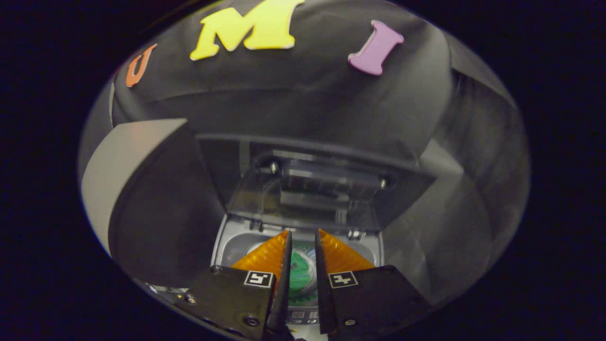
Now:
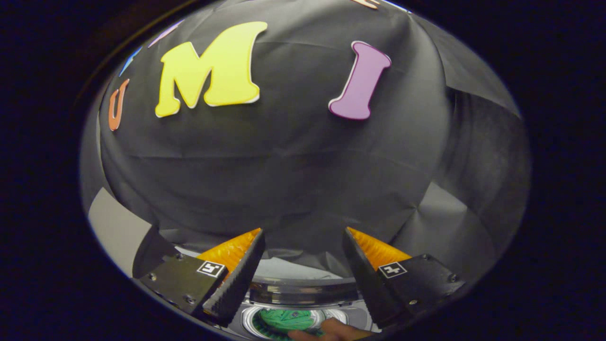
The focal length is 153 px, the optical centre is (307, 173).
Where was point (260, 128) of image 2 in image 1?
[289, 68]
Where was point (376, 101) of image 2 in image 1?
[389, 64]
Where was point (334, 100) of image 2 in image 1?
[354, 55]
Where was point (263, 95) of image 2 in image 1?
[297, 44]
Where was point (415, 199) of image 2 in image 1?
[417, 149]
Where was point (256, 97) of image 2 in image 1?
[292, 44]
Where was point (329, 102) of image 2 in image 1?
[349, 56]
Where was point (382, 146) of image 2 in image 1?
[389, 97]
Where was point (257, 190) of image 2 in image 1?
[276, 122]
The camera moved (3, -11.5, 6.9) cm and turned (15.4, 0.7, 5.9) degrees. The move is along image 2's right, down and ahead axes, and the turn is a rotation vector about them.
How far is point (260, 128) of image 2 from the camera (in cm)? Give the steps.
Match in image 1: (289, 68)
Lens distortion: too large to triangulate
Depth ≈ 34.4 cm
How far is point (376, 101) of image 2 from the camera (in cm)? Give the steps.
Match in image 1: (389, 64)
Lens distortion: too large to triangulate
Depth ≈ 31.6 cm
